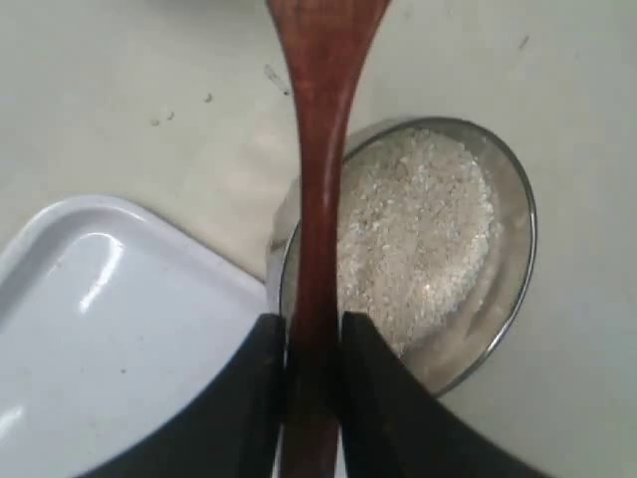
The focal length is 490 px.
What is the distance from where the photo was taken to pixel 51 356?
0.724 feet

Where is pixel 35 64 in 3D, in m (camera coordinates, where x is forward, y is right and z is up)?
(0.192, -0.109, 0.060)

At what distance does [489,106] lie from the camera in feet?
0.94

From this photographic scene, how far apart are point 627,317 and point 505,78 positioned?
24.2 centimetres

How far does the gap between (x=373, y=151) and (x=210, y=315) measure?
115 mm

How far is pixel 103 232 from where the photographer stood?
0.22 m

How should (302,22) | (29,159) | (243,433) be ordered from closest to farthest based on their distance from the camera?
(243,433)
(302,22)
(29,159)

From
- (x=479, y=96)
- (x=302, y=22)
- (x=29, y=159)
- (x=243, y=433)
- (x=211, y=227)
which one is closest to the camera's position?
(x=243, y=433)

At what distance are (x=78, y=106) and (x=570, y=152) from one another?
0.29 metres

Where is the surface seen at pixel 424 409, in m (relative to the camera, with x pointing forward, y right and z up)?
(0.077, 0.017, -0.030)

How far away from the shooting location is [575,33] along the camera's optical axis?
297 mm

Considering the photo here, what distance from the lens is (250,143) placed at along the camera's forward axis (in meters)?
0.23

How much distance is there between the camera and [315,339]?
0.10 metres

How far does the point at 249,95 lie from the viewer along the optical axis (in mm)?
228

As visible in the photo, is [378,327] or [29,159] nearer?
[29,159]

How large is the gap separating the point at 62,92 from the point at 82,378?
12.9 centimetres

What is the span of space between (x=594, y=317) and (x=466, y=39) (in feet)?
0.80

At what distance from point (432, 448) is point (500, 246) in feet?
0.68

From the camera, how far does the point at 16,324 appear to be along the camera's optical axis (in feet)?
0.69

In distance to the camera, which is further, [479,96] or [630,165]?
[630,165]

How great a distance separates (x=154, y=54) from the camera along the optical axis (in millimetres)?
208

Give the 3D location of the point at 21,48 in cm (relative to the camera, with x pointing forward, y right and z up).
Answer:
(18.9, -11.3, 6.5)

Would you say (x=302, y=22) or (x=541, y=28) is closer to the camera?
(x=302, y=22)
